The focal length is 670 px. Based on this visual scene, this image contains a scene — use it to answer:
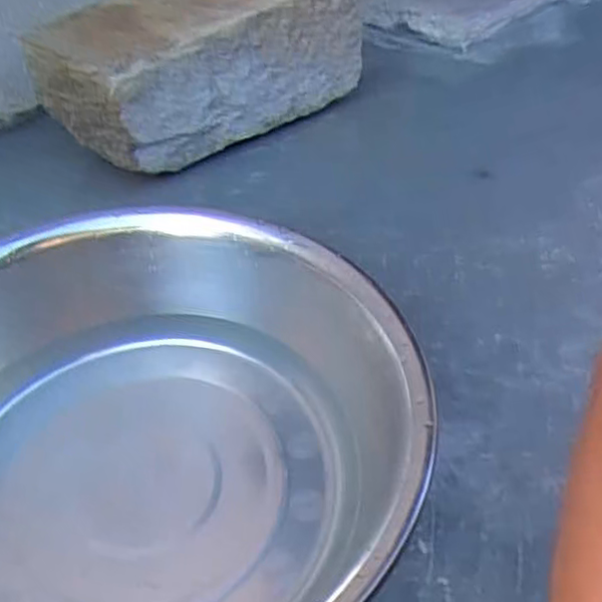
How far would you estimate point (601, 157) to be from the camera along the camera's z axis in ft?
4.16

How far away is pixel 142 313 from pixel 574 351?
1.338 ft

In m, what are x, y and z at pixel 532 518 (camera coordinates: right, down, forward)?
(0.175, 0.164, 0.508)

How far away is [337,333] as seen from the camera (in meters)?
0.55

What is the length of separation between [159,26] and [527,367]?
0.56 meters

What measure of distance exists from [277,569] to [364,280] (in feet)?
0.72

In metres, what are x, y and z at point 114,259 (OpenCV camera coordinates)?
(-0.167, -0.037, 0.593)

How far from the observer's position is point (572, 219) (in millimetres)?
793

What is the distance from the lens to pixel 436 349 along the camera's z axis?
0.63 meters

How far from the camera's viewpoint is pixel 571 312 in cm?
67.0

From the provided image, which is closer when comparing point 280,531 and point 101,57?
point 280,531

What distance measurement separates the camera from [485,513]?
512 millimetres

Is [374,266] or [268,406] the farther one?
[374,266]

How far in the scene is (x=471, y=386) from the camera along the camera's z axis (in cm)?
60.5

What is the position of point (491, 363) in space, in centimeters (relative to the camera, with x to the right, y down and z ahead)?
(17.8, 5.8, 62.4)

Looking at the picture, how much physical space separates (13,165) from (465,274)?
0.64 m

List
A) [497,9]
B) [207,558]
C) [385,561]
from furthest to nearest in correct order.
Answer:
[497,9]
[207,558]
[385,561]

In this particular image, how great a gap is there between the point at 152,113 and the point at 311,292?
32.6cm

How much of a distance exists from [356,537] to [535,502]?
0.15 m

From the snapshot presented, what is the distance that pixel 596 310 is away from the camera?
672 millimetres

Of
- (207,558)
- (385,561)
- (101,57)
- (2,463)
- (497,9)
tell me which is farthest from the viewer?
(497,9)

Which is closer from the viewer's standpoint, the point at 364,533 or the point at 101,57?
the point at 364,533

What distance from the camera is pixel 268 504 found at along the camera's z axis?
50.6 cm
